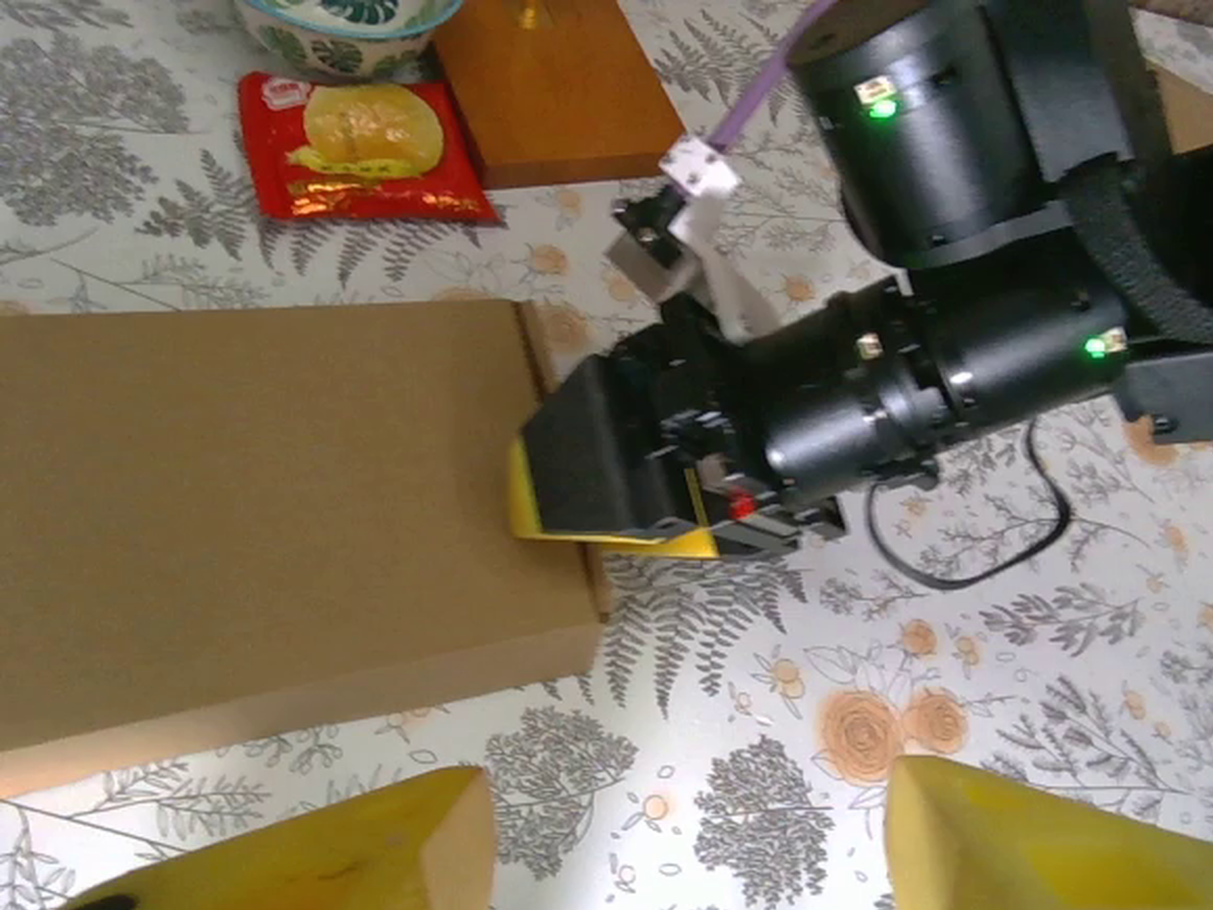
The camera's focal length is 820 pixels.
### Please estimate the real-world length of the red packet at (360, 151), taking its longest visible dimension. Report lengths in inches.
3.8 inches

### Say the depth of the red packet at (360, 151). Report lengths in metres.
0.371 metres

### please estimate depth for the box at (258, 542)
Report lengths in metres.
0.249 metres

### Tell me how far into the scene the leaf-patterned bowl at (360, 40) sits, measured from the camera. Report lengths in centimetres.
35.9 centimetres

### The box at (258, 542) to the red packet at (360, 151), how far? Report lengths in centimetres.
21.3 centimetres

